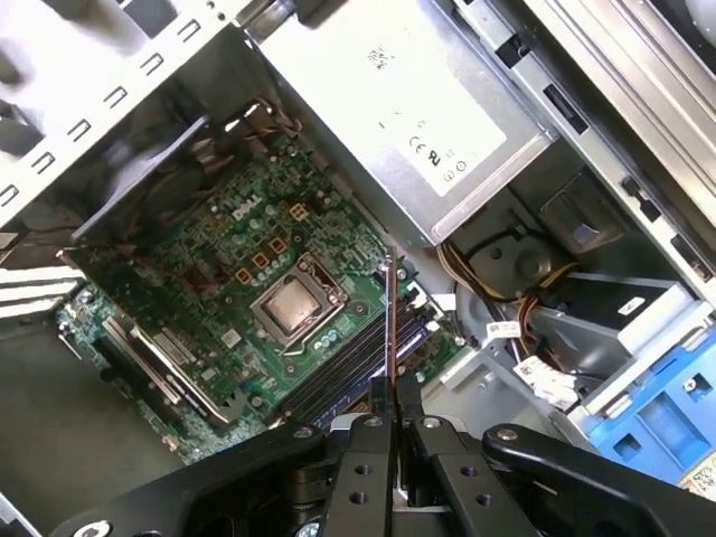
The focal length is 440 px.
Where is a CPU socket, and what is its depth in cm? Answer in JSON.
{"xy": [307, 297], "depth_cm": 35.5}
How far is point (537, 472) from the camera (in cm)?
10.0
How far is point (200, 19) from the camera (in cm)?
19.5
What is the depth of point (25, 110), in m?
0.359
